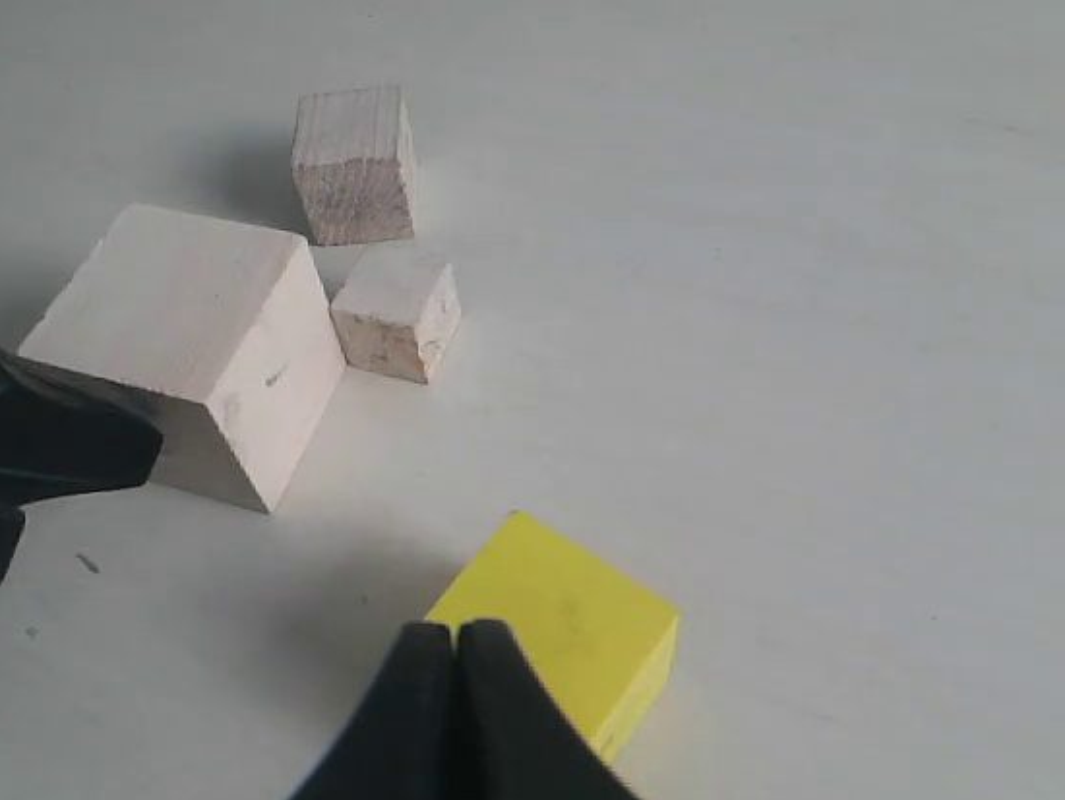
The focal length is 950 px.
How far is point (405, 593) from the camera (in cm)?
35.9
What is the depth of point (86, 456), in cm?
31.1
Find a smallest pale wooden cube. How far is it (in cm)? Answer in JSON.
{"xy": [395, 310], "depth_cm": 38.2}
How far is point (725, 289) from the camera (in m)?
0.414
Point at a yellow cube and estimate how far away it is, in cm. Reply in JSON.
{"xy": [597, 638], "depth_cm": 27.5}
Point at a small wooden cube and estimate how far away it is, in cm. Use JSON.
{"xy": [198, 314], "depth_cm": 34.2}
